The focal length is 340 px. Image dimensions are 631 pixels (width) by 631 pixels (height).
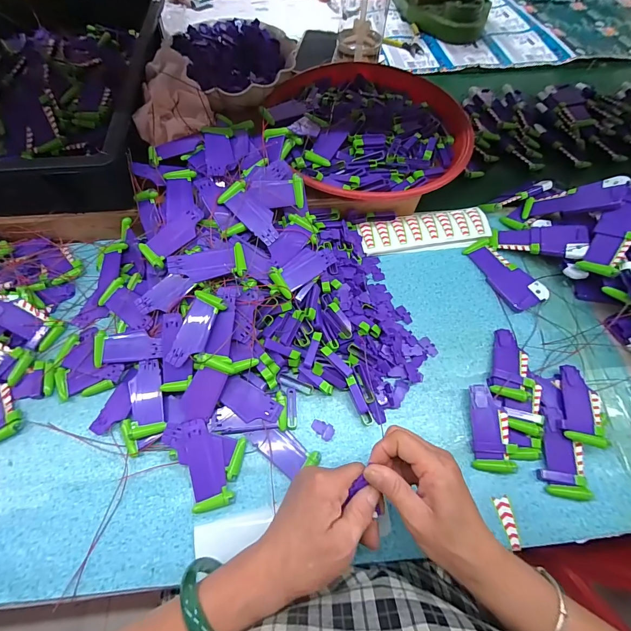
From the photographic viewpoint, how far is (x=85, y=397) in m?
0.405

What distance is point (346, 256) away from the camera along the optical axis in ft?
1.571

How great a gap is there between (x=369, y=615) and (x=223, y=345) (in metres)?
0.266

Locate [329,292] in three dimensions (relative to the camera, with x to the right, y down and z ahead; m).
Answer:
(0.017, -0.032, 0.435)

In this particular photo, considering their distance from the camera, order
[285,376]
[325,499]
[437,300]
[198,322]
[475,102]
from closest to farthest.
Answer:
[325,499], [198,322], [285,376], [437,300], [475,102]

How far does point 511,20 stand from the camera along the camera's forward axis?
84.2 cm

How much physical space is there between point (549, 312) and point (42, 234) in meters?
0.712

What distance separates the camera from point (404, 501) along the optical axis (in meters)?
0.286

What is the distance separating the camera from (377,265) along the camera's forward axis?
1.645ft

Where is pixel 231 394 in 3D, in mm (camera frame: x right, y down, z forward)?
(-98, 90, 397)

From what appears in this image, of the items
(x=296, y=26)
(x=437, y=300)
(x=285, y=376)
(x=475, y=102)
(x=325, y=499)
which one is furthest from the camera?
(x=296, y=26)

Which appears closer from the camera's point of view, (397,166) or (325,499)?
(325,499)

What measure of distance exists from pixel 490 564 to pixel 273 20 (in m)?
1.093

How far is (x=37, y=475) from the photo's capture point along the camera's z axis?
0.371 m

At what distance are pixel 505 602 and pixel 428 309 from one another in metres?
0.301

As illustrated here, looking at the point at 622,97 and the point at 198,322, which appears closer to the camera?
the point at 198,322

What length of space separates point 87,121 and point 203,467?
1.685 feet

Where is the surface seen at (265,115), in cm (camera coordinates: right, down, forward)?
(-7.5, -29.8, 47.9)

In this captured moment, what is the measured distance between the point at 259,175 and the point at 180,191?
0.106 m

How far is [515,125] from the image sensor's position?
626 millimetres

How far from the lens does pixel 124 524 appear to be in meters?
0.361

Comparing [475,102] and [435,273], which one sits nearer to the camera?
[435,273]

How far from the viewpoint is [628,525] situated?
386 millimetres
